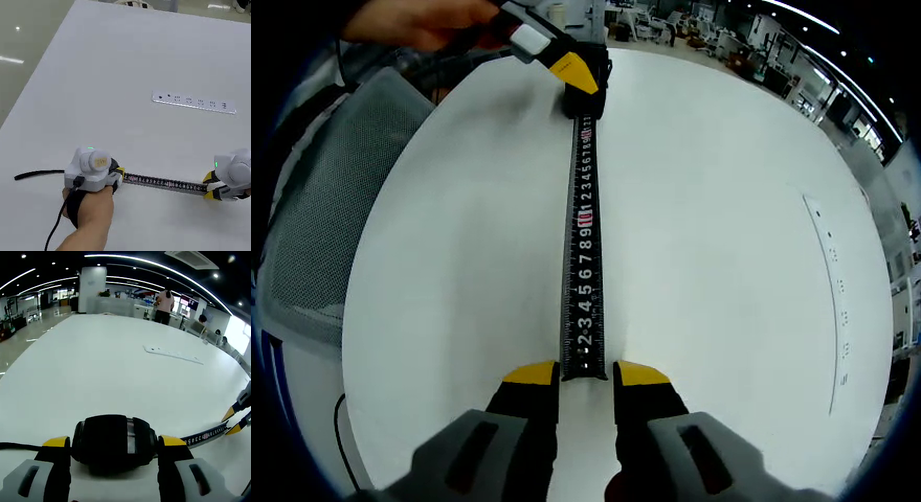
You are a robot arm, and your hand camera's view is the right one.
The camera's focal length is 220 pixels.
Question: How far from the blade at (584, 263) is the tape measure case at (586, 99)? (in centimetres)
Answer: About 17.3 centimetres.

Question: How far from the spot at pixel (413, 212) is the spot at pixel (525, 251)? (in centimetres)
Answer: About 14.1 centimetres.

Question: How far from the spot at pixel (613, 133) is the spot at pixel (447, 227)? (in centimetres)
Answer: About 18.3 centimetres.

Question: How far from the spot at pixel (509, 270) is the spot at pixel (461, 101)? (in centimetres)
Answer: About 32.7 centimetres.

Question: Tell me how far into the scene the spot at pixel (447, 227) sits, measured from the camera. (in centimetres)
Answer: Depth: 16.1 centimetres.

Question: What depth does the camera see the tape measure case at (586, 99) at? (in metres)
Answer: Roughly 0.186 metres.

